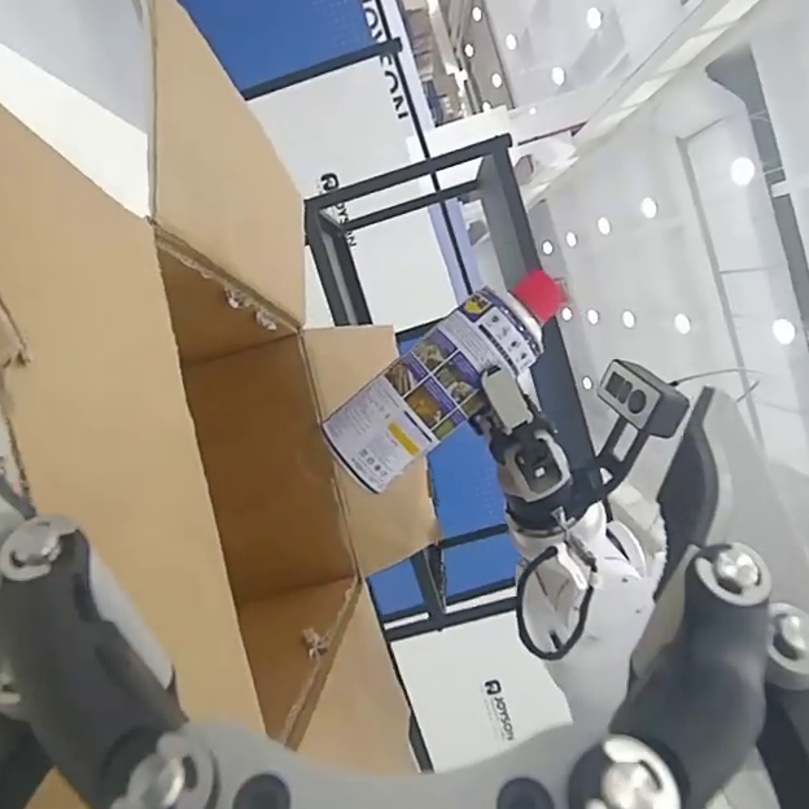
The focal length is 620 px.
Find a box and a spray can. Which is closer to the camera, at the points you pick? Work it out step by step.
Box: pixel (263, 521), depth ~ 54.9 cm
Spray can: pixel (425, 393), depth ~ 41.8 cm
Depths: 41.8 < 54.9
Answer: spray can
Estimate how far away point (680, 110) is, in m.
5.417
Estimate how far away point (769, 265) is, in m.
5.088
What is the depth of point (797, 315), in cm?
498.3
